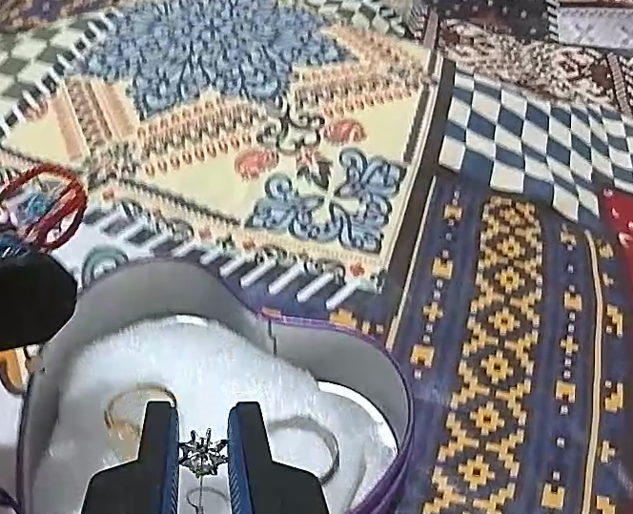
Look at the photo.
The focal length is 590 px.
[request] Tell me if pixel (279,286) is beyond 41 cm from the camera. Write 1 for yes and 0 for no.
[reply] 0
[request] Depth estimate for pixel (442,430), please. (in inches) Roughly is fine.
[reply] 7 in
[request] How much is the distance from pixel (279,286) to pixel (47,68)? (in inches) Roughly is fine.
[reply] 7 in
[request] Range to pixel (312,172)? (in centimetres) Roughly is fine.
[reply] 23 cm
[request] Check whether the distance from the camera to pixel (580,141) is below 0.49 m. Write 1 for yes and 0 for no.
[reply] 1
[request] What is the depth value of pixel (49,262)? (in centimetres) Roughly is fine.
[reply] 10 cm
